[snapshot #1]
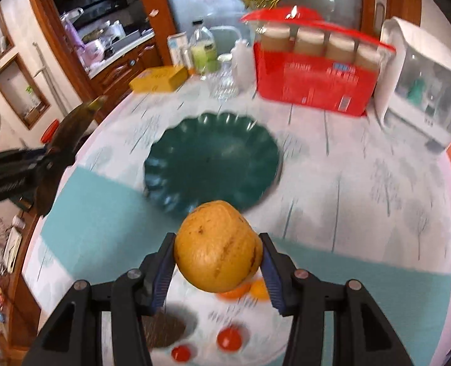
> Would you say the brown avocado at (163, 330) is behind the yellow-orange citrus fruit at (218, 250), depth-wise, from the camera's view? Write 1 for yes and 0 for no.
1
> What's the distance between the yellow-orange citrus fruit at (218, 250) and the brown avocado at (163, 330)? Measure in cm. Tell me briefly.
About 18.0 centimeters apart.
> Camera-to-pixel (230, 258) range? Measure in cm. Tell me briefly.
Depth: 8.5 centimeters.
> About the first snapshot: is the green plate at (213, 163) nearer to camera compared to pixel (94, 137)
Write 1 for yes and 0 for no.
1
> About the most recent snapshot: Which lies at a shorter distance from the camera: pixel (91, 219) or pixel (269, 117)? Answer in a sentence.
Pixel (91, 219) is nearer.
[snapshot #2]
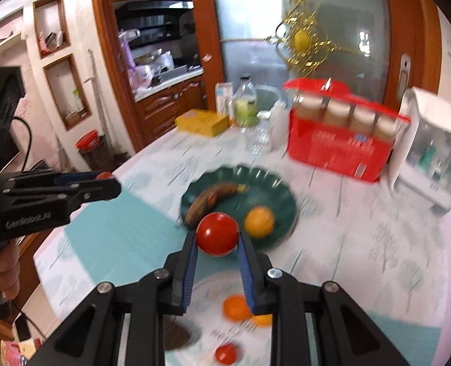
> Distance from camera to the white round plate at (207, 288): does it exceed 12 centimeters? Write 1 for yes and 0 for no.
1
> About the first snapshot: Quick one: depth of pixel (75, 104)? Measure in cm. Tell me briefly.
103.7 centimeters.
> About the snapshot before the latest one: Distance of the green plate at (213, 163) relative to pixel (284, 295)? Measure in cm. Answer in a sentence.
My estimate is 29.2 centimeters.
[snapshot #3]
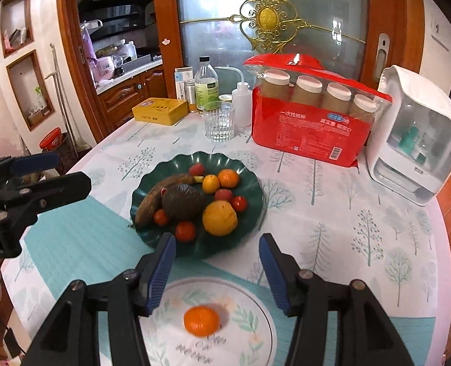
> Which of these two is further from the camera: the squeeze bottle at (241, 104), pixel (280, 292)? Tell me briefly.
The squeeze bottle at (241, 104).
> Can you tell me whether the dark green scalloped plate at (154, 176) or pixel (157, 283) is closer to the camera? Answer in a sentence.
Pixel (157, 283) is nearer.
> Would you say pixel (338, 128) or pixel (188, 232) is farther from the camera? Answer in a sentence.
I'd go with pixel (338, 128).
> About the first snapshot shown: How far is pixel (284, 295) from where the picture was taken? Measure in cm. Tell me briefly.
Close to 6.4 centimeters.
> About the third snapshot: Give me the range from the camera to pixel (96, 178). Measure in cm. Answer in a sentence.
I'd say 41.1 centimeters.
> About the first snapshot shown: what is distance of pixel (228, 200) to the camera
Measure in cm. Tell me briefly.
Approximately 29.7 centimeters.
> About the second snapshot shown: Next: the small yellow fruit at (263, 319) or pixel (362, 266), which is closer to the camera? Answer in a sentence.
That would be the small yellow fruit at (263, 319).
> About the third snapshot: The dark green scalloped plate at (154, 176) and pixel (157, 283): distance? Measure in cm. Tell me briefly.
Roughly 33.7 centimeters.
